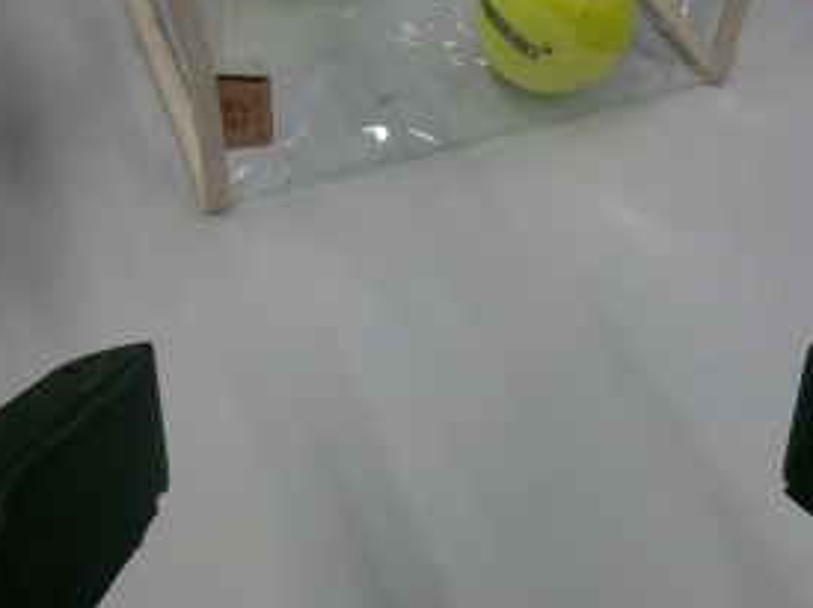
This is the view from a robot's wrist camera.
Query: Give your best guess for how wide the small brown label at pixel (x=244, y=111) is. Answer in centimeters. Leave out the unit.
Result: 1.6
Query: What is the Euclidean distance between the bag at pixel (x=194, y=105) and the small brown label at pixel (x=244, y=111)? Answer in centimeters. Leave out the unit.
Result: 1.7
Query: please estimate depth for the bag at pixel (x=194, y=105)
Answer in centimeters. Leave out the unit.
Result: 20.7
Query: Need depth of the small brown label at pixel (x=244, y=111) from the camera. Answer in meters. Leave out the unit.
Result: 0.217
